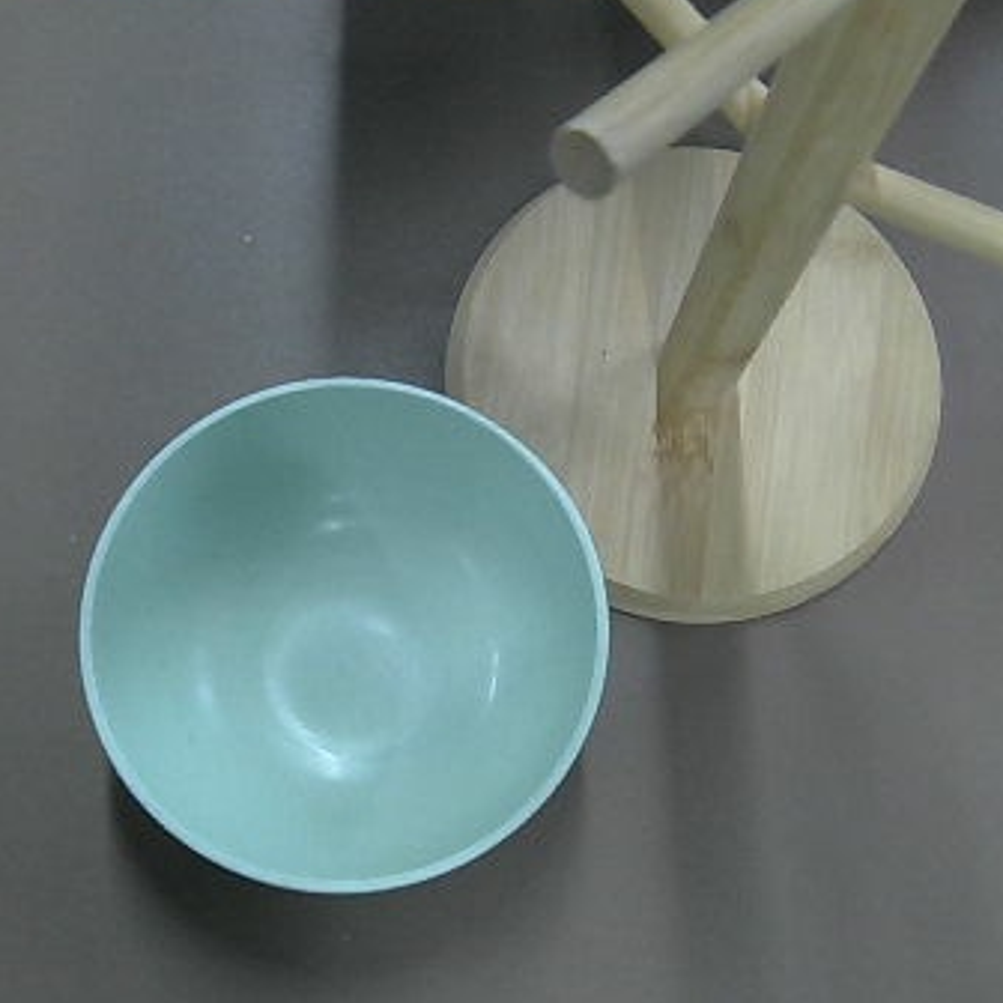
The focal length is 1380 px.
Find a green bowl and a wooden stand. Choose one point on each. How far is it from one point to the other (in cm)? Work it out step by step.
Green bowl: at (347, 616), depth ≈ 40.0 cm
Wooden stand: at (700, 338), depth ≈ 36.6 cm
Offset in the image plane ≈ 12.1 cm
Depth offset = 40.0 − 36.6 = 3.4 cm
Total distance = √(offset in the image plane² + depth offset²) = √(12.1² + 3.4²) = 12.6 cm
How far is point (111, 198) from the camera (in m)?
0.436
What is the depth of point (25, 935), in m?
0.389
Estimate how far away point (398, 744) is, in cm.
39.4
